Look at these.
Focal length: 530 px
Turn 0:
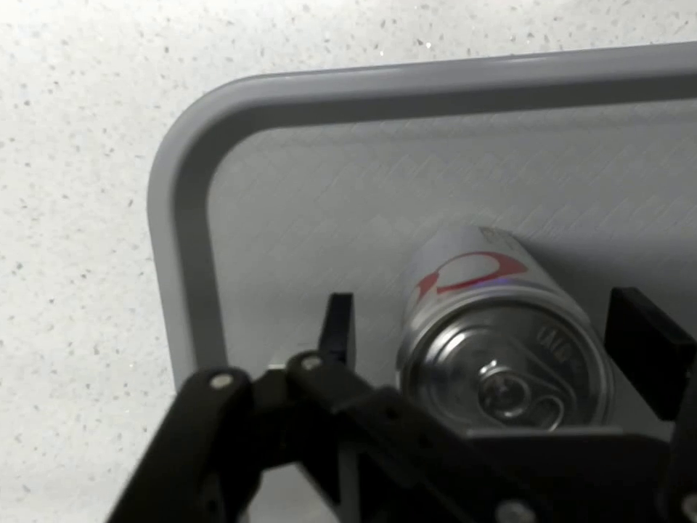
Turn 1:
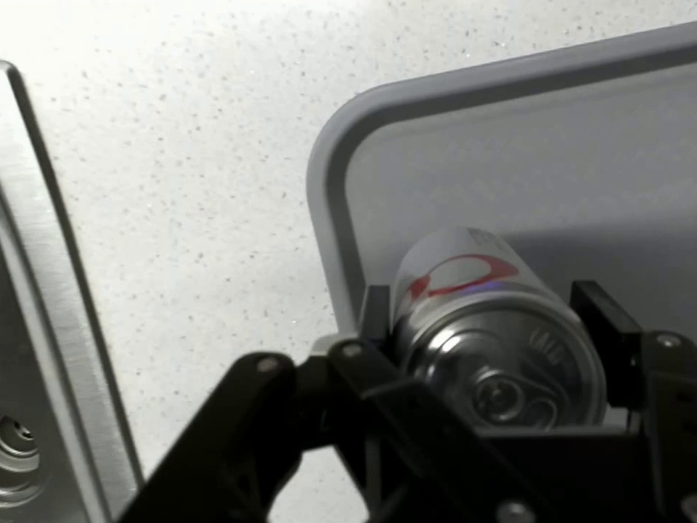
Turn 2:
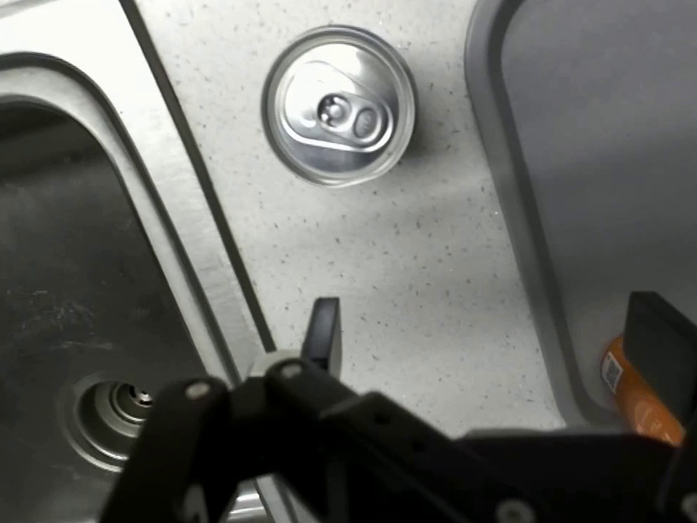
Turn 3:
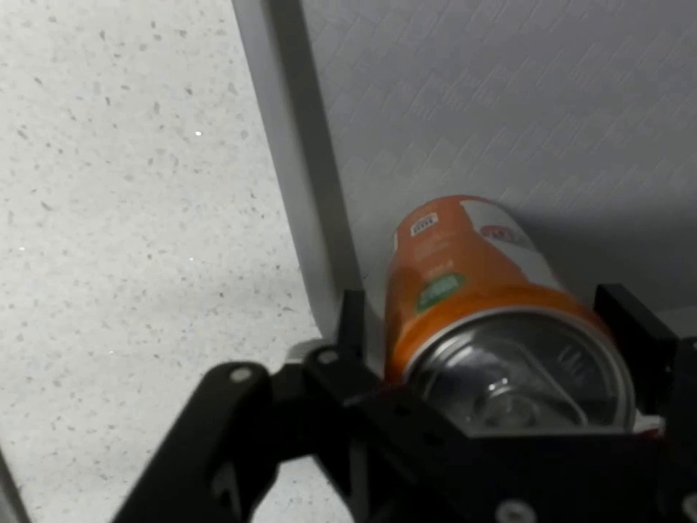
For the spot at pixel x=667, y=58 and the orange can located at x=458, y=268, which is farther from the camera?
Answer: spot at pixel x=667, y=58
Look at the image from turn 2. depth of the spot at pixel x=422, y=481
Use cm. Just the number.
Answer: 7.8
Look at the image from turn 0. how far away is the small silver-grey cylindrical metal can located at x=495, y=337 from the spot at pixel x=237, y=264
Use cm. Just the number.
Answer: 14.0
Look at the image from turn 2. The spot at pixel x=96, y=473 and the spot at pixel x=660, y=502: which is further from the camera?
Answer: spot at pixel x=96, y=473
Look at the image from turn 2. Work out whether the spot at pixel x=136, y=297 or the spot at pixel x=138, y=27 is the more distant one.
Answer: spot at pixel x=136, y=297
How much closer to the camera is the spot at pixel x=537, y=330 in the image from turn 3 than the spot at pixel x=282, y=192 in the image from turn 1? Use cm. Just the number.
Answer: 19.2
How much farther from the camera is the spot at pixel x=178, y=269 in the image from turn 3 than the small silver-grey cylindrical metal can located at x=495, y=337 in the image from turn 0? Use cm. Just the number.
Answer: 8.4
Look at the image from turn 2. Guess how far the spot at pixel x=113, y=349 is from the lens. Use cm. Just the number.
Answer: 47.9
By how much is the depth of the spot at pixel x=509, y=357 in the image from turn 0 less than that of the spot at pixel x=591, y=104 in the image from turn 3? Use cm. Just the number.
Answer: 5.3
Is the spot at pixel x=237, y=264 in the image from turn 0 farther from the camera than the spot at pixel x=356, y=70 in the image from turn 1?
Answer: No.
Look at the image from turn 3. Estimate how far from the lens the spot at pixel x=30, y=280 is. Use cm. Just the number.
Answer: 23.2
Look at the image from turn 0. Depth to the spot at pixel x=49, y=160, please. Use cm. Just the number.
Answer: 24.7
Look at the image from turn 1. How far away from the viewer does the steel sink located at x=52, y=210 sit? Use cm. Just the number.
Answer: 32.6
